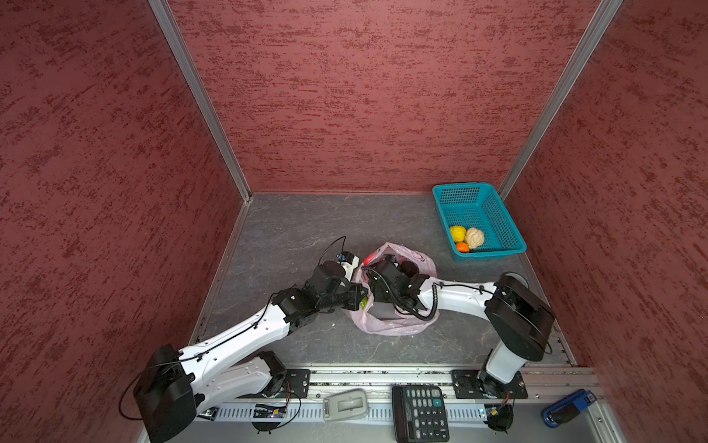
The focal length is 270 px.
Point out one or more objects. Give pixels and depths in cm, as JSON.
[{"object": "blue black device", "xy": [570, 405], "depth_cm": 69.4}, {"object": "aluminium front rail", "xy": [331, 380], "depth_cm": 76.8}]
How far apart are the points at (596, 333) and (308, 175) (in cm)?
113.6
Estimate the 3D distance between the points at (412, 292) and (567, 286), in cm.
60.3
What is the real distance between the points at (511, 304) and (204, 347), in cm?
53.2
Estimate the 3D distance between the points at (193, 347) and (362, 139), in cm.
84.5
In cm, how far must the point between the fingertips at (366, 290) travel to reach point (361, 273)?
7.4
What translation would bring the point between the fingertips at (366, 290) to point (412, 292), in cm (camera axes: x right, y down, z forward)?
10.8, -3.3, -13.6
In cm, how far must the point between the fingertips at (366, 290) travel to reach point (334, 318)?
18.3
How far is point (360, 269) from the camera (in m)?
0.72
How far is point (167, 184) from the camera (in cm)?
76.4
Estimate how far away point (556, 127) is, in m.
0.94
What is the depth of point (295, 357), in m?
0.80
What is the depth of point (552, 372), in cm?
79.0
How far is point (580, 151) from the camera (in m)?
0.84
